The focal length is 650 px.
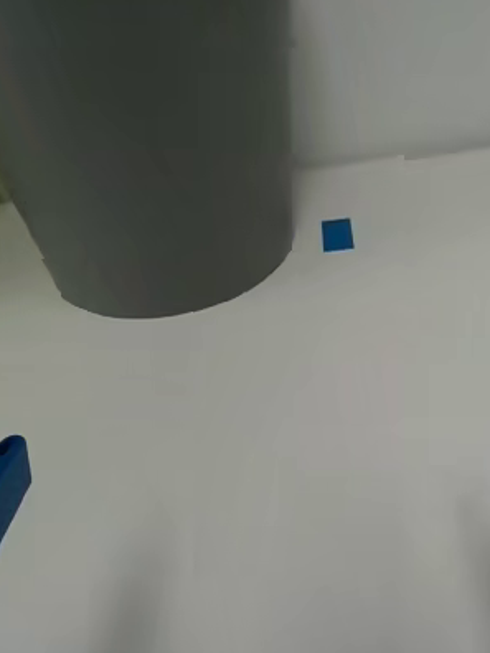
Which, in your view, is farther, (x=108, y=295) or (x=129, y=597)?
(x=108, y=295)

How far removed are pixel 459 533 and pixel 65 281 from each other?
248 mm

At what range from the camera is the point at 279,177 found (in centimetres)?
35.7

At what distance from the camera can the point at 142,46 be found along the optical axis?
0.871 ft

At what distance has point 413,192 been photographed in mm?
440

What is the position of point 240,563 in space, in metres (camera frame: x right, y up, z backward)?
(-0.002, -0.083, -0.239)

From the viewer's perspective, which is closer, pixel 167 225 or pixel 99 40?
pixel 99 40

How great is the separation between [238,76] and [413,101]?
0.711ft

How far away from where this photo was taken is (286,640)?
215 millimetres

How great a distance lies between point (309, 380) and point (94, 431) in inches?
3.97

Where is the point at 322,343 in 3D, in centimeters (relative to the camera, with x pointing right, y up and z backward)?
(3.9, -0.8, -32.7)

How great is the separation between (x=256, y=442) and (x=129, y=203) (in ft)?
0.43

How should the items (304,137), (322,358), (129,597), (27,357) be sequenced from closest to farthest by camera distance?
(129,597), (322,358), (27,357), (304,137)

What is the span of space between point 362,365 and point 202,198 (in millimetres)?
114

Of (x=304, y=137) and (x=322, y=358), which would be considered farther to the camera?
(x=304, y=137)

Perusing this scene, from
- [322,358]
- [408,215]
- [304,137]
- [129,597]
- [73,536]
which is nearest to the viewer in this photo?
[129,597]

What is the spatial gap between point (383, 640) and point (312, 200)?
30.4 centimetres

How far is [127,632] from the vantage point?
0.741 feet

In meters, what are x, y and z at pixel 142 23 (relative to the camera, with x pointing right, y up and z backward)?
(-0.043, 0.126, -0.259)

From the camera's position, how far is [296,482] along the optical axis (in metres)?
0.26

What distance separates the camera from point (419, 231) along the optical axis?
399 millimetres

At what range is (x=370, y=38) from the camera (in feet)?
1.42

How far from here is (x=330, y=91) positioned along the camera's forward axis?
45.7 cm
